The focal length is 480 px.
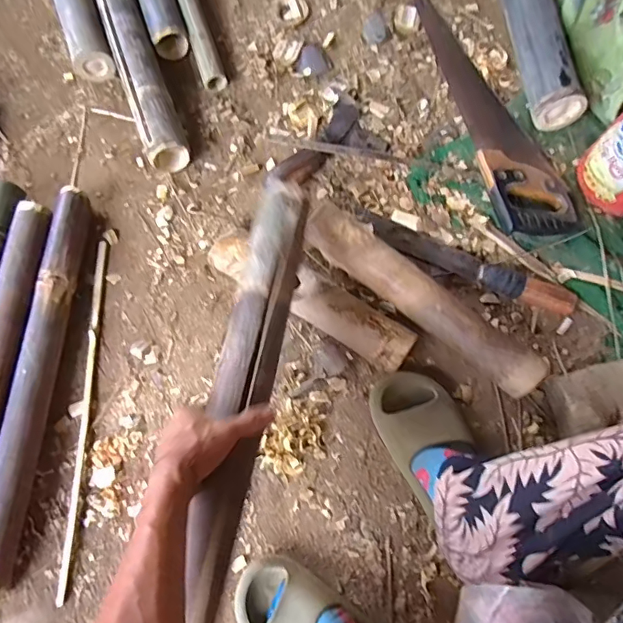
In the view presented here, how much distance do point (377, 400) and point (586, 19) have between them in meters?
0.693

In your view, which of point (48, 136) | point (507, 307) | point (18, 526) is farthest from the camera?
point (48, 136)

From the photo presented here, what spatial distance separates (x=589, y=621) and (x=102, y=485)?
605mm

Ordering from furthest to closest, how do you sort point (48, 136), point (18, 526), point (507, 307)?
point (48, 136) → point (507, 307) → point (18, 526)

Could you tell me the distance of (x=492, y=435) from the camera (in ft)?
2.202

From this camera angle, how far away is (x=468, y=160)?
0.780 metres

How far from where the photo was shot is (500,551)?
1.671 ft

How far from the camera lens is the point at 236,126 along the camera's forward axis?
816 millimetres

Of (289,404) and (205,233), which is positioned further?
(205,233)

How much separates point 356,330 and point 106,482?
0.402 m

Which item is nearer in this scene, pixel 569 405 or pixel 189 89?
pixel 569 405

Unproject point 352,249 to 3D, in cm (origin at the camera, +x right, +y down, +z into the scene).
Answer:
(5.6, -8.3, 68.9)

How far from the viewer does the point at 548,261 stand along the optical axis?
74.3cm

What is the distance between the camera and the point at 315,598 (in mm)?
573

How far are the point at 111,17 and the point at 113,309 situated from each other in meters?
0.490

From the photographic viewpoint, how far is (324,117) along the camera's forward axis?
2.642ft

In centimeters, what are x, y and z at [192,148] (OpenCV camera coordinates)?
(-19.3, -25.9, 80.6)

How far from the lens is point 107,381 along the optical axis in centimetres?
68.6

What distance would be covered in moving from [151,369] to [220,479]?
0.279 m

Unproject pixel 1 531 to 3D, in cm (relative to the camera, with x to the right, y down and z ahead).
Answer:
(-39.0, 27.7, 58.5)

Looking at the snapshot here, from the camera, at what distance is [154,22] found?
2.744 feet

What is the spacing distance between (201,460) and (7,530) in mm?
358

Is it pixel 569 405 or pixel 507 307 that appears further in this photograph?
pixel 507 307
